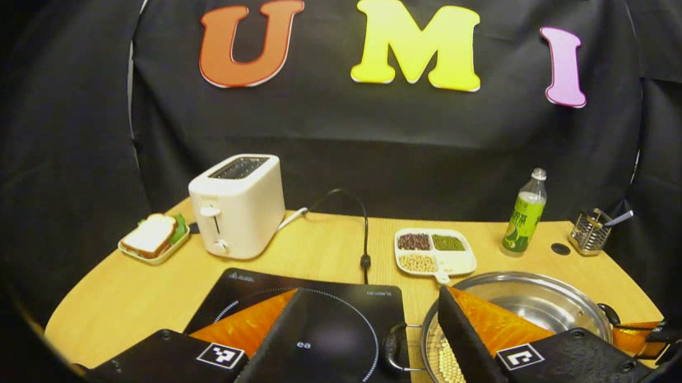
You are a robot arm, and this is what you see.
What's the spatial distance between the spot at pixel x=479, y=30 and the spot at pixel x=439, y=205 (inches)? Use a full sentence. From the spot at pixel x=479, y=30 to the spot at pixel x=439, y=205 it is 22.4 in.
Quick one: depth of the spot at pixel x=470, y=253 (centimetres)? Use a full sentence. The depth of the spot at pixel x=470, y=253 is 43.8 cm.
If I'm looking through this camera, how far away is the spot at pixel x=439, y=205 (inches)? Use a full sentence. The range from the camera to the spot at pixel x=439, y=205 is 27.0 in.
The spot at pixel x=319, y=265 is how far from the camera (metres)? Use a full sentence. Seen from the camera, the spot at pixel x=319, y=265 lies at a depth of 0.444 m.
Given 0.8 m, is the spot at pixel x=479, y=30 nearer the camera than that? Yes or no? Yes
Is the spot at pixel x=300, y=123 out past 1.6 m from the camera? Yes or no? No
